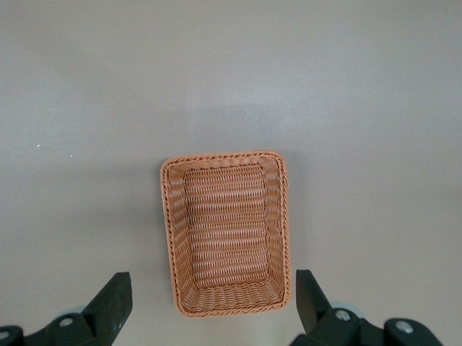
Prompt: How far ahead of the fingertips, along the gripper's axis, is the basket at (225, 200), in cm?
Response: 43.7

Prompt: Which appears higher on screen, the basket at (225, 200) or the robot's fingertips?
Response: the basket at (225, 200)

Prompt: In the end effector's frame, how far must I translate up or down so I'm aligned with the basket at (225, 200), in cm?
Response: down 4.7

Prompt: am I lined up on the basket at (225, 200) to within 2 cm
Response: nope

